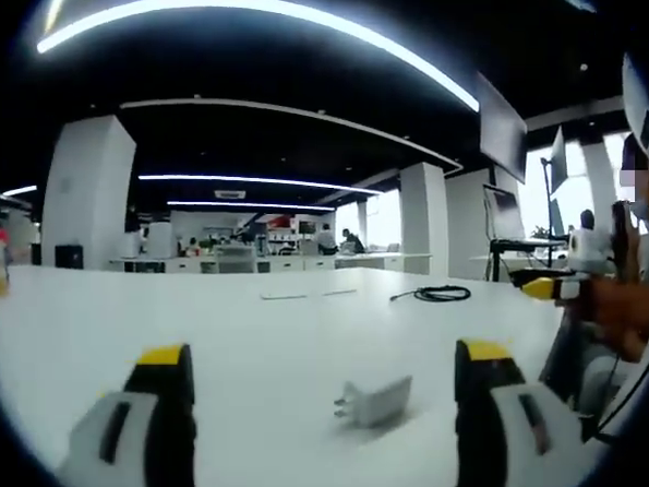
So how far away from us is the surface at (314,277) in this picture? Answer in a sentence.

The estimated depth of the surface at (314,277) from the camera is 101.8 centimetres.

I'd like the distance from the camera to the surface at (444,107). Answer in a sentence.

The surface at (444,107) is at a depth of 261.0 centimetres.

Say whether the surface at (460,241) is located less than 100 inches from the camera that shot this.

No

